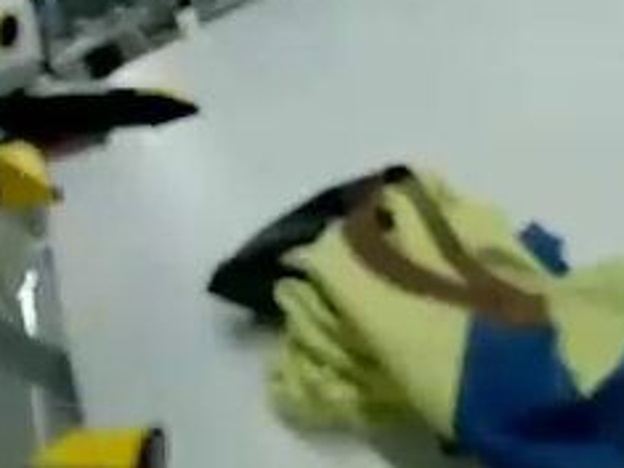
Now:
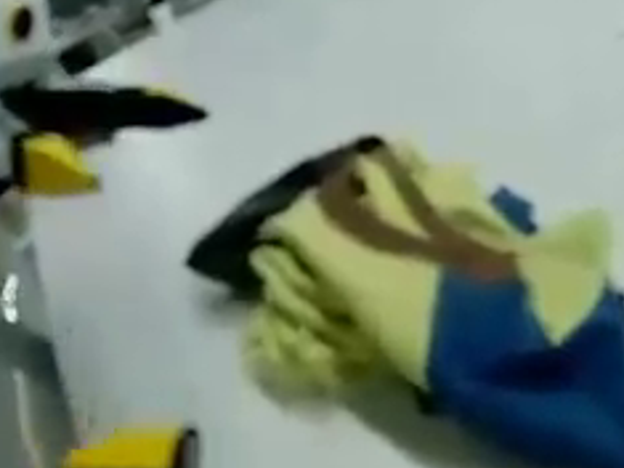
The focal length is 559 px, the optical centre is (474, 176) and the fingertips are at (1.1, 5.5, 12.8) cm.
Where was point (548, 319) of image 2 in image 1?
[577, 368]
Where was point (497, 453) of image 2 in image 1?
out of view
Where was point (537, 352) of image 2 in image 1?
[566, 403]
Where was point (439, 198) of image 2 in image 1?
[468, 234]
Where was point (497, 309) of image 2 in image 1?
[526, 356]
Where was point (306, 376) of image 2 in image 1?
[329, 414]
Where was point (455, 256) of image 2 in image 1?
[484, 299]
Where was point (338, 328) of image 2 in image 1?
[363, 368]
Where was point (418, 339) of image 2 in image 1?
[446, 388]
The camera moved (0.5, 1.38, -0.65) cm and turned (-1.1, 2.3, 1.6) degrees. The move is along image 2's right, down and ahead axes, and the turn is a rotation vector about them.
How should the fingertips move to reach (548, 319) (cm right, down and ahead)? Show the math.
In image 1: (577, 368)
Lens distortion: too large to triangulate
Depth ≈ 22.8 cm
Right of the camera ≈ 3.1 cm
Down from the camera ≈ 6.0 cm
Offset = (right, down, depth) - fingertips = (3.1, 6.0, 22.8) - (1.1, 5.5, 12.8) = (2.0, 0.5, 10.0) cm
Between the fingers? no
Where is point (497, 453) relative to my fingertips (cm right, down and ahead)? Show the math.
In image 1: out of view, so can't triangulate
Depth ≈ 21.1 cm
Right of the camera ≈ 1.0 cm
Down from the camera ≈ 11.4 cm
Offset = (right, down, depth) - fingertips = (1.0, 11.4, 21.1) - (1.1, 5.5, 12.8) = (-0.1, 5.9, 8.3) cm
Between the fingers? no
